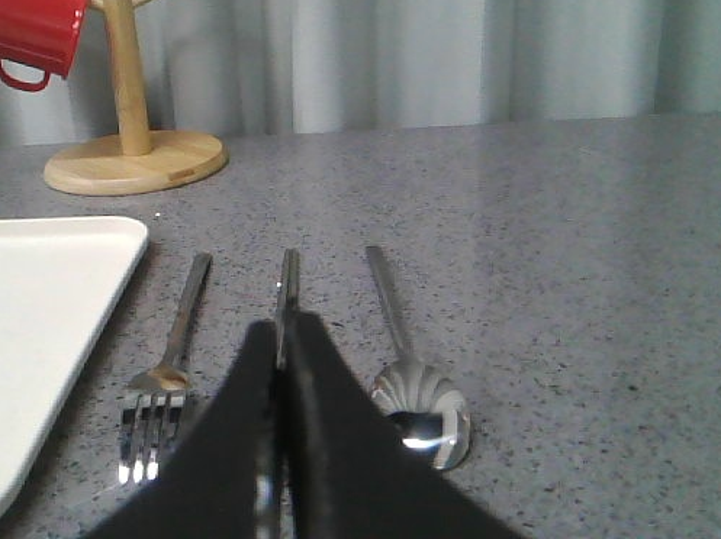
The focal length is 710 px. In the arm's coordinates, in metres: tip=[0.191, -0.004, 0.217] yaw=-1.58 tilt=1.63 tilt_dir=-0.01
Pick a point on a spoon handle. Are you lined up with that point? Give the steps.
Spoon handle: at (375, 255)
Going straight down, the gripper lands: below the image
Error right in the image: about 0.045 m
Error up in the image: about 0.277 m
Image right, in the arm's axes = (cos(yaw), sin(yaw)) = (cos(-1.58), sin(-1.58)) = (-0.009, -1.000)
Image up, in the arm's axes = (-sin(yaw), cos(yaw)) = (1.000, -0.009)
Move = error right * image right + error up * image up = 0.045 * (-0.009, -1.000) + 0.277 * (1.000, -0.009) = (0.277, -0.047) m
Target = tip + move = (0.191, -0.004) + (0.277, -0.047) = (0.468, -0.051) m
Distance to move = sqrt(0.277^2 + (-0.047)^2) = 0.281 m
Lined up (within 0.02 m)? 0.281 >= 0.02, so no
